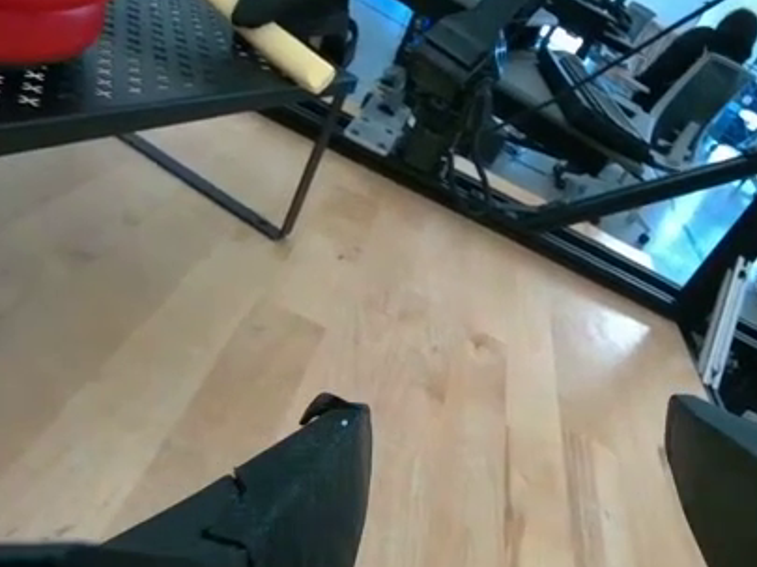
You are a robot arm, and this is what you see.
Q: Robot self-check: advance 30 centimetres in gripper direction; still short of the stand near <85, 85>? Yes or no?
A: No
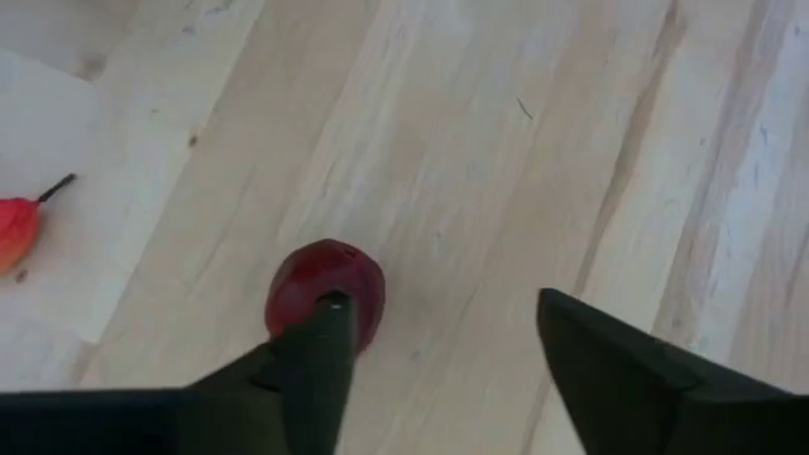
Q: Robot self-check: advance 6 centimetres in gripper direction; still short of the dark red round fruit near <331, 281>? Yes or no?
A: No
